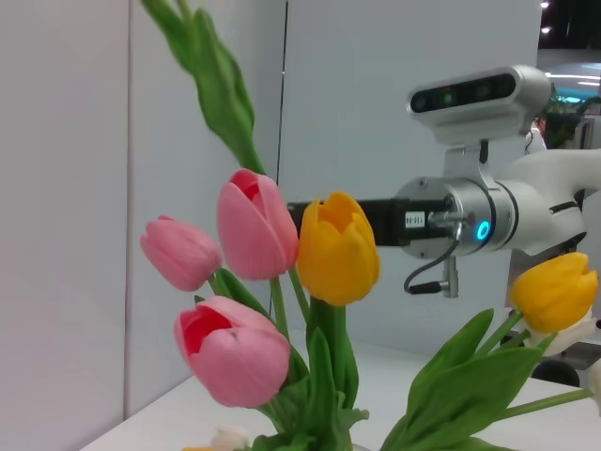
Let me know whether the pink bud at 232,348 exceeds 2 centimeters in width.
Yes
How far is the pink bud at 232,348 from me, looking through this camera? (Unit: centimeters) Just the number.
18.3
